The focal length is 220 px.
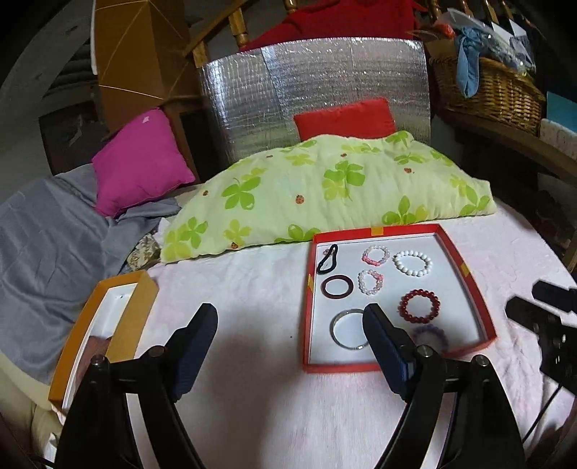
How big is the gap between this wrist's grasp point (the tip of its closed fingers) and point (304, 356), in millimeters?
148

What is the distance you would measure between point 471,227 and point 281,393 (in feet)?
1.72

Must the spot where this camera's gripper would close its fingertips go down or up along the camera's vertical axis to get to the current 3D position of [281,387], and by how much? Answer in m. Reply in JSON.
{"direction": "down", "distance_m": 0.141}

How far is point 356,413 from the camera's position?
0.19 metres

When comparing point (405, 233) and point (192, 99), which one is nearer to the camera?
point (405, 233)

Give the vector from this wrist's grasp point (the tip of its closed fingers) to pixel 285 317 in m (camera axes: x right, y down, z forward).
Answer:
(-0.005, 0.072, 0.197)

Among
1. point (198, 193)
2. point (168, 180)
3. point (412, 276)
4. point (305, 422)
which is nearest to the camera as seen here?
point (305, 422)

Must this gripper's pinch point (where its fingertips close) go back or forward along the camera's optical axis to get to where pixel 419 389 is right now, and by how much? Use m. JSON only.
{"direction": "back", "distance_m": 0.079}

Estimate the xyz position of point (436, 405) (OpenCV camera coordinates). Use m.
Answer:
(0.045, 0.048, 0.043)

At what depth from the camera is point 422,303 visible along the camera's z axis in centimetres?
27.9

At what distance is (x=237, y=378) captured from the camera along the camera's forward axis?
25.5 cm

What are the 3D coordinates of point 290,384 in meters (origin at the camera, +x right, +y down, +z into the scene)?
(0.002, 0.171, 0.241)

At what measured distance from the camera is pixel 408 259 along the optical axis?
352mm

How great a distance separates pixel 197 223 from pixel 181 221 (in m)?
0.06

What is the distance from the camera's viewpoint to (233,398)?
0.23 metres

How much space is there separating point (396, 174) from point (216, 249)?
43.2 cm

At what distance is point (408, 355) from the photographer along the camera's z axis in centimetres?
6.9

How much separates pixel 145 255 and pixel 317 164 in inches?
19.51

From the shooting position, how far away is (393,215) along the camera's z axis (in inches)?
16.70

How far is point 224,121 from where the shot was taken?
0.87 metres

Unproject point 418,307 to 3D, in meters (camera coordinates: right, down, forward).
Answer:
(0.190, 0.087, 0.277)

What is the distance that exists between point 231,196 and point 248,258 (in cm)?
14.9

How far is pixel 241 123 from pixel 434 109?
892mm

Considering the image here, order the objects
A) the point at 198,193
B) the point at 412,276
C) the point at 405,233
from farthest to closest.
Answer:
the point at 198,193 → the point at 405,233 → the point at 412,276

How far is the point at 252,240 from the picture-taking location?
47.1 centimetres

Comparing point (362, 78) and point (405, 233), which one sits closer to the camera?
point (405, 233)

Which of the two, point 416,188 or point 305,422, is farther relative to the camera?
point 416,188
